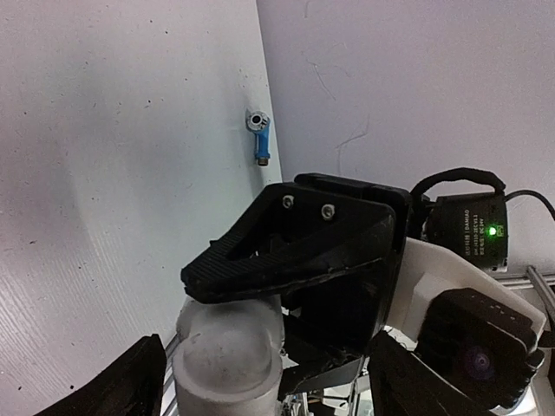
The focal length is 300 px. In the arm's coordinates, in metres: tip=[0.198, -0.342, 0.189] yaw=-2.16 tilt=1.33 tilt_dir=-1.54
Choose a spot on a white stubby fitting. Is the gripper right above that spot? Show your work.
White stubby fitting: pixel (227, 355)
Where the gripper would land: (271, 352)
Gap right in the image: about -0.025 m
Gap up in the image: about 0.006 m
Image right, in the arm's axes = (cos(yaw), sin(yaw)) = (cos(-2.16), sin(-2.16)) = (-0.556, -0.831)
Image up, in the arm's axes = (-sin(yaw), cos(yaw)) = (0.831, -0.556)
Move = gap right * image right + gap up * image up = -0.025 * (-0.556, -0.831) + 0.006 * (0.831, -0.556) = (0.019, 0.017) m
Target = tip + move = (0.198, -0.342) + (0.019, 0.017) = (0.217, -0.325) m
Length of the move = sqrt(0.019^2 + 0.017^2) = 0.025 m
Lined up (within 0.02 m)? 0.025 >= 0.02, so no
